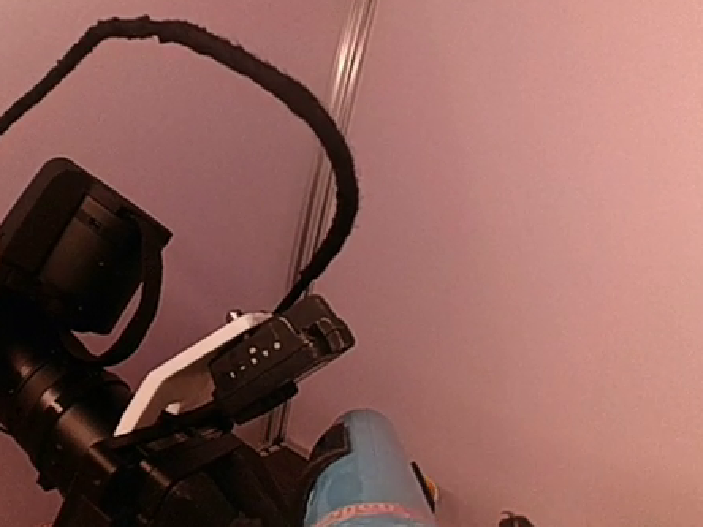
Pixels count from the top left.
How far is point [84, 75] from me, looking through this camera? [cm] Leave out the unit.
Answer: 46.8
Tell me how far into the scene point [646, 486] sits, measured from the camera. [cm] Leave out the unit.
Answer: 55.5
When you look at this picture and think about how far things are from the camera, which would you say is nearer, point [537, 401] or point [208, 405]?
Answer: point [208, 405]
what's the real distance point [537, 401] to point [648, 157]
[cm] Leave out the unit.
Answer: 32.9
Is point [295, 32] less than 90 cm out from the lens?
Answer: Yes.
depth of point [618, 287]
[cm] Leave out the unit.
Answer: 57.4
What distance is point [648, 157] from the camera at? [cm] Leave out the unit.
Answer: 54.2
